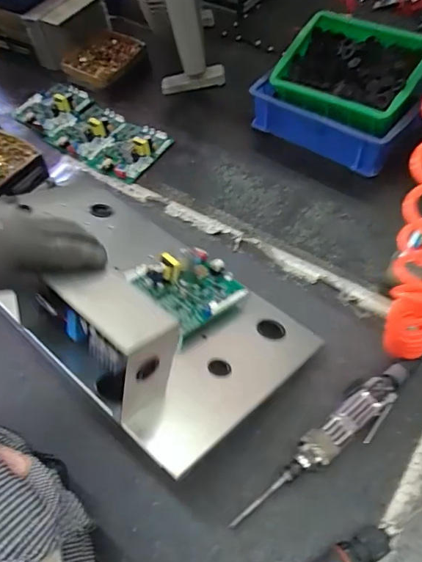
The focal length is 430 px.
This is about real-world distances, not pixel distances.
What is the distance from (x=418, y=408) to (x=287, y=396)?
0.574ft

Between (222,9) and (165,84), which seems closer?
(165,84)

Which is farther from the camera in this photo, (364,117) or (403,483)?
(364,117)

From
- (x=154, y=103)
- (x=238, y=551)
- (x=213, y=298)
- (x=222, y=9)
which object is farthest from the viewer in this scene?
(x=222, y=9)

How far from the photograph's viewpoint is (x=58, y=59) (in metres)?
1.178

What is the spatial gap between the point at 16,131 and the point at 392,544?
3.662ft

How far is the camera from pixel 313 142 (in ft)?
2.781

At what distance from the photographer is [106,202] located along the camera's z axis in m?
0.809

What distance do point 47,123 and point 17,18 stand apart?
38.2 cm

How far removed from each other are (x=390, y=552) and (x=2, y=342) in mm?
591

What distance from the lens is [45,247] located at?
43.1cm

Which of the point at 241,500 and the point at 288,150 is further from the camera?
the point at 288,150

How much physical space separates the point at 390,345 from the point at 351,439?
130 mm

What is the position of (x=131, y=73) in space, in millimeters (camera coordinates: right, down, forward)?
(-204, -531, 1147)

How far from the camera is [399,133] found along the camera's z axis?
2.437 ft

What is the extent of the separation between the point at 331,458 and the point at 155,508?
0.228 meters

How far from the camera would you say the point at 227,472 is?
0.533 metres

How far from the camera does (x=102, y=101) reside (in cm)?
114.8

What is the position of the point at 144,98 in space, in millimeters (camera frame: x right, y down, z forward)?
(-168, -461, 1129)

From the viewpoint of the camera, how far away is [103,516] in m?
0.519

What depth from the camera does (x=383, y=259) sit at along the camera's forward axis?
28.19 inches

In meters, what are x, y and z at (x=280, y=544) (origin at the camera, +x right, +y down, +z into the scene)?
(0.082, 0.309, 0.477)

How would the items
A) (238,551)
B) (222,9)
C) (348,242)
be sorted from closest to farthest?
1. (238,551)
2. (348,242)
3. (222,9)
